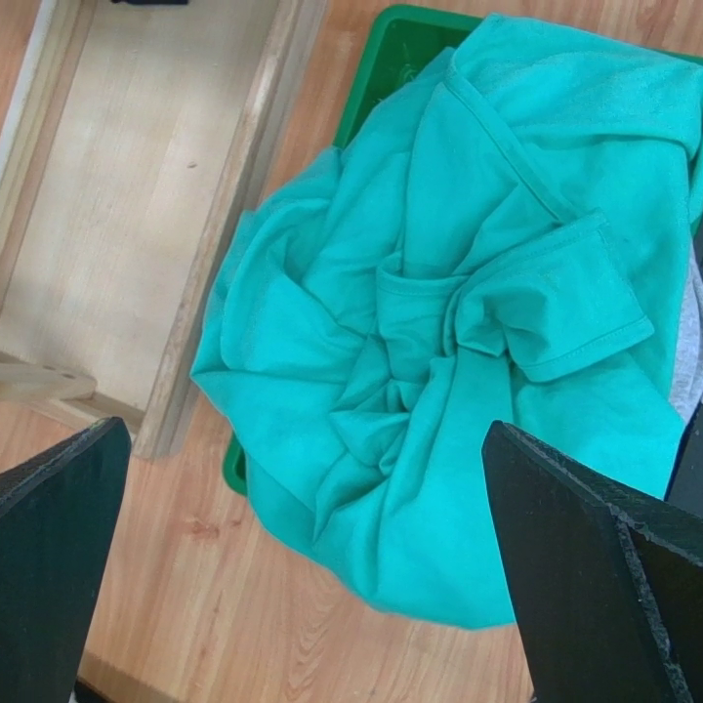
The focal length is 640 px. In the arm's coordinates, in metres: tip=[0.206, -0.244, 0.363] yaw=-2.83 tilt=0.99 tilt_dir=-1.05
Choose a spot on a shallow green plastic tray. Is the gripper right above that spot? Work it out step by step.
Shallow green plastic tray: at (414, 32)
Going straight down, the gripper lands at: (414, 423)
Gap right in the image ≈ -0.017 m
Gap up in the image ≈ 0.279 m
Image right, in the arm's axes = (cos(yaw), sin(yaw)) = (cos(-2.83), sin(-2.83)) = (-0.952, -0.307)
Image up, in the arm's axes = (-sin(yaw), cos(yaw)) = (0.307, -0.952)
Move = gap right × image right + gap up × image up = -0.017 × (-0.952, -0.307) + 0.279 × (0.307, -0.952) = (0.102, -0.260) m
New position = tip + move = (0.206, -0.244) + (0.102, -0.260) = (0.308, -0.504) m
Length of the move = √(0.102² + (-0.260)²) = 0.279 m
Lined up (within 0.02 m)? 0.279 ≥ 0.02, so no
